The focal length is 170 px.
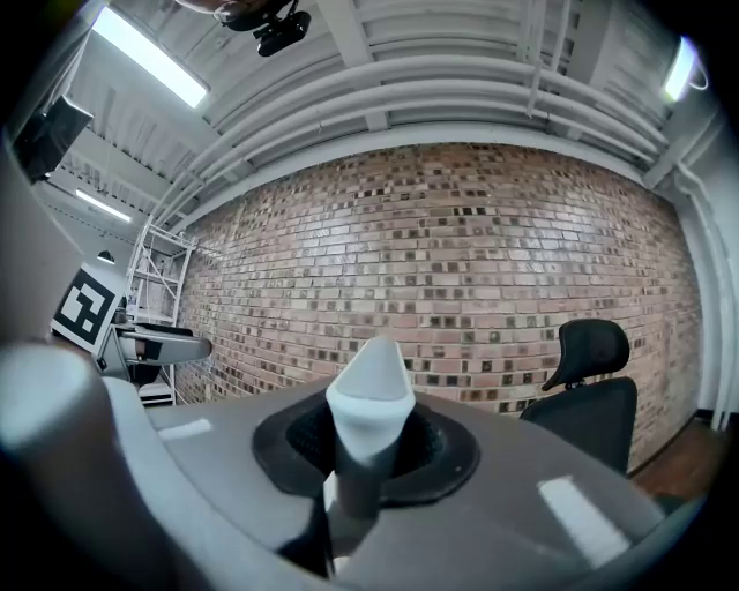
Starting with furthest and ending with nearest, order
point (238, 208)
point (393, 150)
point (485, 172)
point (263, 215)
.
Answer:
1. point (238, 208)
2. point (263, 215)
3. point (393, 150)
4. point (485, 172)

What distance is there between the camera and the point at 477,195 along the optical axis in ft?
2.47

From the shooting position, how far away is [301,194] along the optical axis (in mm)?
1071

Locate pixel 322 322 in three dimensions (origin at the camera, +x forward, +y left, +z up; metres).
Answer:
(0.816, 0.239, -0.156)

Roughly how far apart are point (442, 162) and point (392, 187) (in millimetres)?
358

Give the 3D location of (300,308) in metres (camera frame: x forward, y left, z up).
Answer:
(0.865, 0.371, -0.096)

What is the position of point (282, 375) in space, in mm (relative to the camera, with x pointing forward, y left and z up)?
(808, 475, -452)

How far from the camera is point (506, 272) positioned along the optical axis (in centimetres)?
64.6

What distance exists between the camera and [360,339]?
2.461ft

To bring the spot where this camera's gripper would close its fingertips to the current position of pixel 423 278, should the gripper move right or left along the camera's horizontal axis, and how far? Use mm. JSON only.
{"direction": "right", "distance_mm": 229}

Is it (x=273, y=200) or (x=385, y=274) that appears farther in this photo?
(x=273, y=200)

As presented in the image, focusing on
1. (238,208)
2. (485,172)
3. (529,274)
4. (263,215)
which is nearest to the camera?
(529,274)

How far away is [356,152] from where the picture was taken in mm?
1035

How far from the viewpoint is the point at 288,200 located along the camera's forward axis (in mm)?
1098

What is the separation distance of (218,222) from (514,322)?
241.3 centimetres

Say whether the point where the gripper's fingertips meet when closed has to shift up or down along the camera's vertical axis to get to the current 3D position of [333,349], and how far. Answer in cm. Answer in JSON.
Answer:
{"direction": "down", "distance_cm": 22.0}

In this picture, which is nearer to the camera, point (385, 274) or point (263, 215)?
point (385, 274)

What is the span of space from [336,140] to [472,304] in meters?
1.53

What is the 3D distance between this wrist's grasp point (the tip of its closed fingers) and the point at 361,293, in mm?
693

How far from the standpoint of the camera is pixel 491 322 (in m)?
0.62

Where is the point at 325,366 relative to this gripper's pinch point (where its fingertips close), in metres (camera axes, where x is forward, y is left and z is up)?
(0.657, 0.214, -0.304)

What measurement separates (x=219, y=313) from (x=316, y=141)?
63.54 inches

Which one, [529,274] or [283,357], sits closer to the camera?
[529,274]

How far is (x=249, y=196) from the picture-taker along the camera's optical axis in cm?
127.6

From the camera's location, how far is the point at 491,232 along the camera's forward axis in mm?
699

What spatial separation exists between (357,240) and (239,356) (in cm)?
102.2

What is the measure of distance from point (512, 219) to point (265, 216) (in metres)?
1.57
